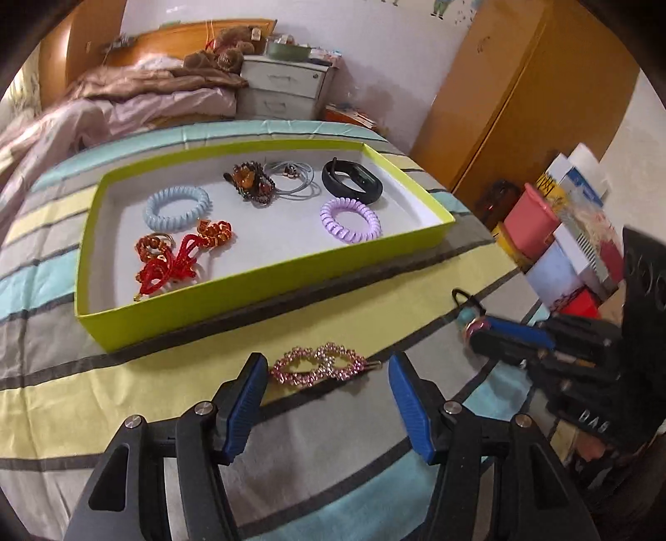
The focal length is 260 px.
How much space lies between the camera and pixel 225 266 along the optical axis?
14.9 cm

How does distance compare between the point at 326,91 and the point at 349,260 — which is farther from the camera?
the point at 326,91

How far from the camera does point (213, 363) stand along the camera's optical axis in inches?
4.59

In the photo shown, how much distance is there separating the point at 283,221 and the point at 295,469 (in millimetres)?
165

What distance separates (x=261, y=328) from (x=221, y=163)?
163mm

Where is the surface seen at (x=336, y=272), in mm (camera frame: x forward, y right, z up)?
(163, 4, 12)

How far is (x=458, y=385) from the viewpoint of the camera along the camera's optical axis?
0.476ft

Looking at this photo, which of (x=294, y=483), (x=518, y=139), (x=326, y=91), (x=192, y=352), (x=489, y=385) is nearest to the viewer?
(x=294, y=483)

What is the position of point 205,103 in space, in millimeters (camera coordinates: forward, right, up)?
(686, -471, 708)

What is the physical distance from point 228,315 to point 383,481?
122mm

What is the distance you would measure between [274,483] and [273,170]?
0.248 meters

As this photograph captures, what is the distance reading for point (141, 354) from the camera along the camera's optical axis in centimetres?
10.4

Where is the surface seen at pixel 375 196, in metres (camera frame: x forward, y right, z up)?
(0.233, 0.044, 0.091)

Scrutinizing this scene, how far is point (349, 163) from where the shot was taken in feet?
0.816

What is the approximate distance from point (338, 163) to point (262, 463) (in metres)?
0.266

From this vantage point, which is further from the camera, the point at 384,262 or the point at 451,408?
the point at 384,262

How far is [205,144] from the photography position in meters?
0.243

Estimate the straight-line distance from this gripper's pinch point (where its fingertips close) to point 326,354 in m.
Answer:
0.005

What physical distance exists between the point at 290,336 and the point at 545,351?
0.488ft

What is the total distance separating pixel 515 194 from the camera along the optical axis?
76.2cm

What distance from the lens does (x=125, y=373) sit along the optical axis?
0.310 feet

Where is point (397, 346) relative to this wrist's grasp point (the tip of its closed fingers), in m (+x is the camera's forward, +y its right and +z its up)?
(0.023, 0.042, 0.000)

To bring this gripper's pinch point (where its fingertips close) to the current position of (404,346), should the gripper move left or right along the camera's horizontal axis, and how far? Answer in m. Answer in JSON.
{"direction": "right", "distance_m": 0.047}

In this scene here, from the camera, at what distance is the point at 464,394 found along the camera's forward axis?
142 mm

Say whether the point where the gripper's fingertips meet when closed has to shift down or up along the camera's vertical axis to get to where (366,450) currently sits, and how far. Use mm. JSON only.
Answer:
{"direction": "down", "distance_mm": 46}

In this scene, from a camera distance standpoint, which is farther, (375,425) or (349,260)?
(349,260)

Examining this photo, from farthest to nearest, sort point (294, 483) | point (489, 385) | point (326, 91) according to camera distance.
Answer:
point (326, 91) → point (489, 385) → point (294, 483)
